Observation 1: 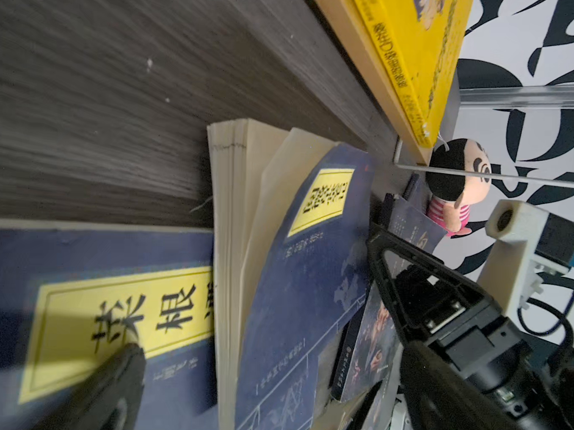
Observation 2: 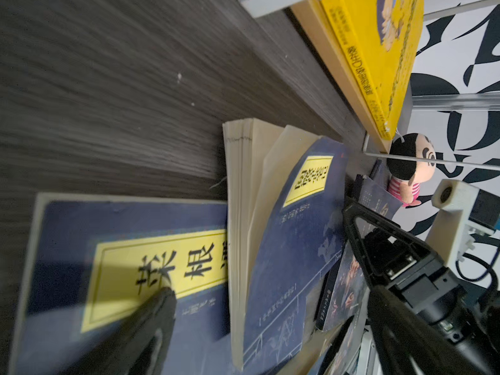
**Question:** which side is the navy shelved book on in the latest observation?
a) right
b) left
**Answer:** b)

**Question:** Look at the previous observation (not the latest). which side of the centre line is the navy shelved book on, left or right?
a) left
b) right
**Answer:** a)

